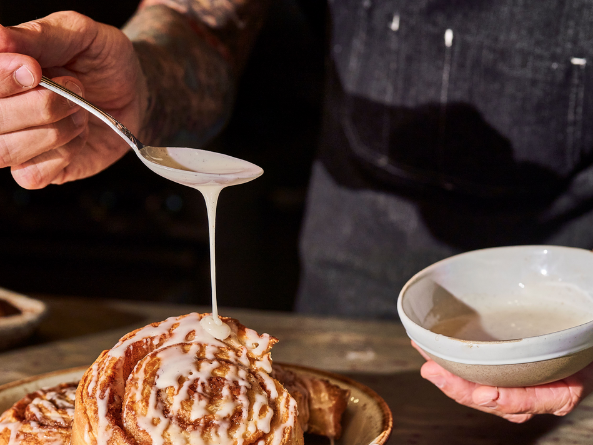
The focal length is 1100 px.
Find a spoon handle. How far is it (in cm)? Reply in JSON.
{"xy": [47, 83], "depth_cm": 56.4}
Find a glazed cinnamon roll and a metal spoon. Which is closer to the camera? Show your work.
Glazed cinnamon roll: pixel (184, 417), depth ~ 51.2 cm
Metal spoon: pixel (149, 155), depth ~ 58.6 cm
Compare the depths: 51.2 < 58.6
Answer: glazed cinnamon roll
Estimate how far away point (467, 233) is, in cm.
85.4
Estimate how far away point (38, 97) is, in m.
0.571
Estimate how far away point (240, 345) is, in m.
0.554
